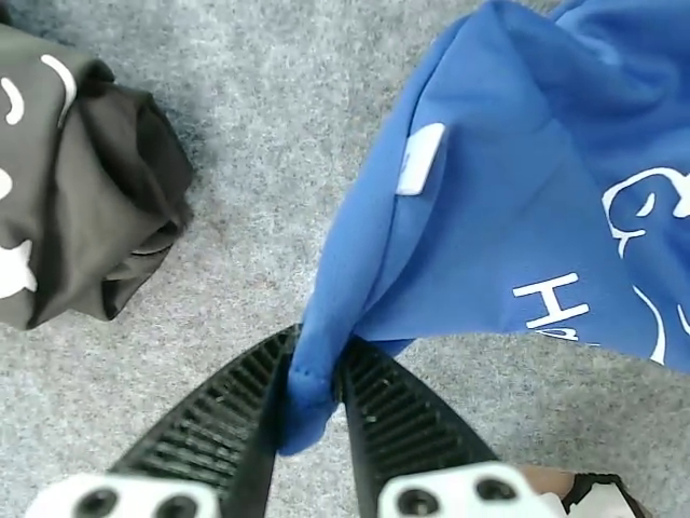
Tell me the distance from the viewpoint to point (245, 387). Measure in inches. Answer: 4.1
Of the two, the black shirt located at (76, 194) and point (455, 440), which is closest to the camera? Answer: point (455, 440)
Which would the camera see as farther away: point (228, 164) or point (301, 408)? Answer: point (228, 164)
